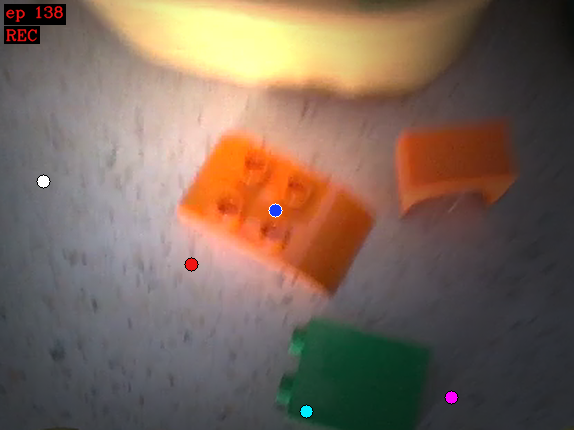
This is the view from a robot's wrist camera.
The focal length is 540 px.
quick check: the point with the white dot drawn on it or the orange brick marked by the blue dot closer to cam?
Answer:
orange brick marked by the blue dot
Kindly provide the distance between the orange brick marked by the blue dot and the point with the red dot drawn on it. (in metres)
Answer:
0.041
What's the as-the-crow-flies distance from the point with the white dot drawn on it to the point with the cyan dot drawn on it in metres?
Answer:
0.131
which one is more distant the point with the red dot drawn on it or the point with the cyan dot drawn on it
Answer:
point with the red dot drawn on it
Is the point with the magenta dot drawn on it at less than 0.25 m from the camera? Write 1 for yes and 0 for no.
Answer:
1
